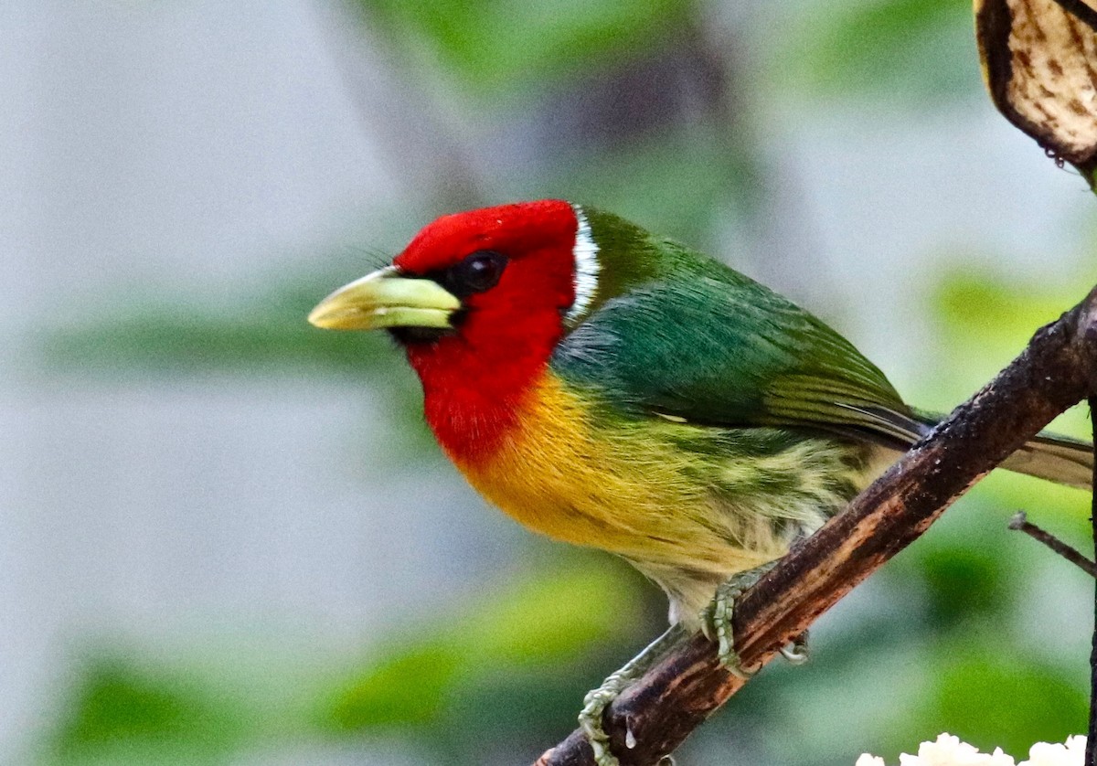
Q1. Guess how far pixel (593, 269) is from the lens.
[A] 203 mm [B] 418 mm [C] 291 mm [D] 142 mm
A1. [B]

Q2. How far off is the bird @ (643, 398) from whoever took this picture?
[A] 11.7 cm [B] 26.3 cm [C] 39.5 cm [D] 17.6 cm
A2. [C]

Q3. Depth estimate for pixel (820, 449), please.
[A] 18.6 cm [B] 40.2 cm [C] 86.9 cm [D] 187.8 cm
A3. [B]

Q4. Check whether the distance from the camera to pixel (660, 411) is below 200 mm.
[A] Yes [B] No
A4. [B]

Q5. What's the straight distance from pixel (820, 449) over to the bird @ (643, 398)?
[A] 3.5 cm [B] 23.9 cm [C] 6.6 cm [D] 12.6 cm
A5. [A]

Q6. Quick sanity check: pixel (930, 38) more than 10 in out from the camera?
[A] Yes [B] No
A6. [A]

